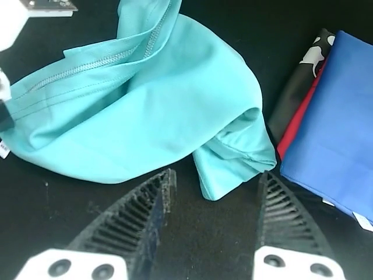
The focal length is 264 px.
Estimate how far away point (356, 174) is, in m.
0.245
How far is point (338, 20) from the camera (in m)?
0.308
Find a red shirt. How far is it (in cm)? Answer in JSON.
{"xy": [297, 122], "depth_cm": 26.6}
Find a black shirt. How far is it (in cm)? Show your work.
Pixel: (291, 94)
Opposite edges: (271, 133), (329, 31)
Apparent size = √((329 − 271)² + (133 − 31)²) = 117 px
True size ≈ 12.9 cm
Depth = focal length × true size ÷ apparent size = 264 × 12.9 ÷ 117 = 29.1 cm
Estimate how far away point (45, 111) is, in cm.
24.2
